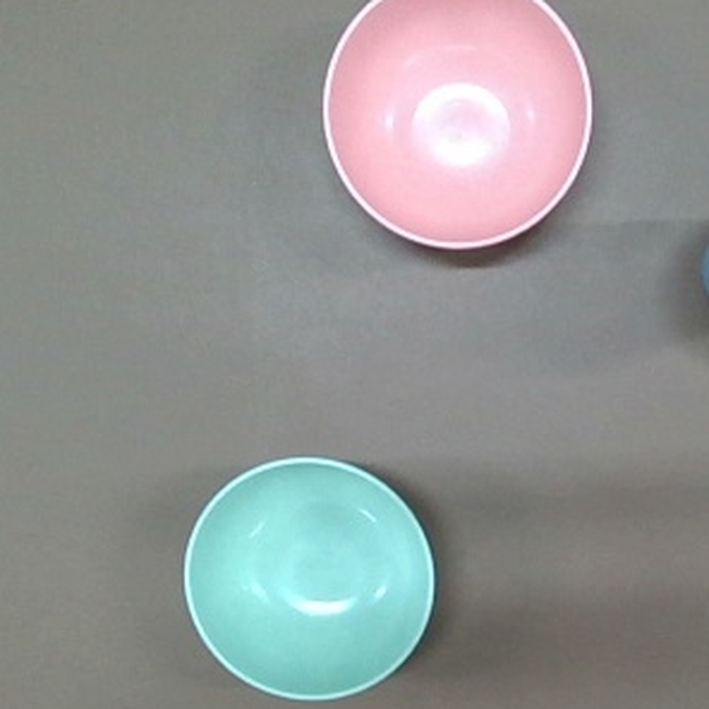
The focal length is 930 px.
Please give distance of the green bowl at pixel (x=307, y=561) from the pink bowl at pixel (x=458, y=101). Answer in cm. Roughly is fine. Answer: 27 cm
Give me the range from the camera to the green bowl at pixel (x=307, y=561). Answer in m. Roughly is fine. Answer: 0.55 m
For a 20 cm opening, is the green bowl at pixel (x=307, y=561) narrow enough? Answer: yes
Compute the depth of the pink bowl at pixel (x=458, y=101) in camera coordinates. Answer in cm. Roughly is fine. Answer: 50 cm
